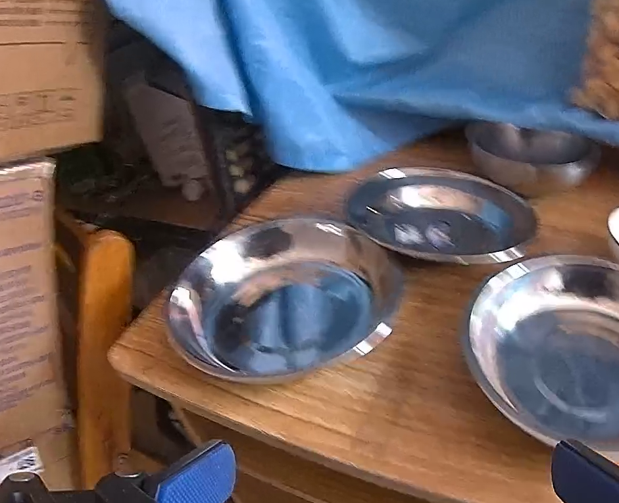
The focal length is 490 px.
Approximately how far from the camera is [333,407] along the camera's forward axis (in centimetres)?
29.0

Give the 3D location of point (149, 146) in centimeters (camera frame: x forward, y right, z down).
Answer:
(61.2, -21.1, -14.1)

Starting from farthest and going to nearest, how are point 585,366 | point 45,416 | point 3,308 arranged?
1. point 45,416
2. point 3,308
3. point 585,366

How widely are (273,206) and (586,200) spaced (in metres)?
0.31

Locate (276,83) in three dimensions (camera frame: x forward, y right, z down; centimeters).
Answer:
(44.3, -3.5, -15.8)

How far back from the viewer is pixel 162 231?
1.929 ft

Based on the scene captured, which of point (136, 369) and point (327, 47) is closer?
point (136, 369)

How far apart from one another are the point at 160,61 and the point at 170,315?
1.185ft

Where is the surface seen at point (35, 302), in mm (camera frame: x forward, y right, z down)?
(410, -261, 37)

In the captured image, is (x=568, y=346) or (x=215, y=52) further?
(x=215, y=52)

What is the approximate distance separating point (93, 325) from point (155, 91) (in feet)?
0.93

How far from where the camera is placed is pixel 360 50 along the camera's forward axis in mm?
495

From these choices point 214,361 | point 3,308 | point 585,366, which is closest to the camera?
point 585,366

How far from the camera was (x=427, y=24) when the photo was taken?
1.589 feet

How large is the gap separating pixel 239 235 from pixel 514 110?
0.29 metres

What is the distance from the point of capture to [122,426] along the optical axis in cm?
49.8

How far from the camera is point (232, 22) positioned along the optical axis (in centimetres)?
40.7

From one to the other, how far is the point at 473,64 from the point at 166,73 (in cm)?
35.2

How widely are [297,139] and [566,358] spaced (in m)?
0.32

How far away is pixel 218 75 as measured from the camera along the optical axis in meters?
0.40

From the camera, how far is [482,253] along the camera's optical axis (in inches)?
14.50

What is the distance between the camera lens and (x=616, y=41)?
36.7 centimetres
